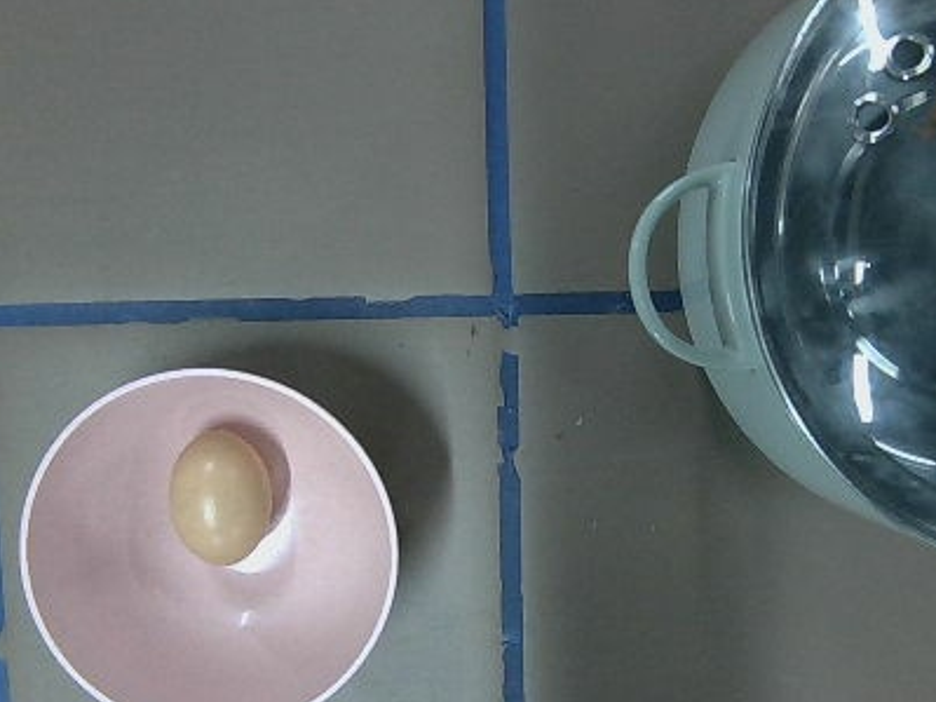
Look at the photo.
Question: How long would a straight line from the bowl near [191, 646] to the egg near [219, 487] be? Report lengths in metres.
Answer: 0.073 metres.

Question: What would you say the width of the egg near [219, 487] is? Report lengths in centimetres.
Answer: 4.3 centimetres.

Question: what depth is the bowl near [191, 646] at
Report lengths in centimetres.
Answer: 47.2 centimetres.

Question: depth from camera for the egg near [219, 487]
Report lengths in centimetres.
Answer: 46.0 centimetres.

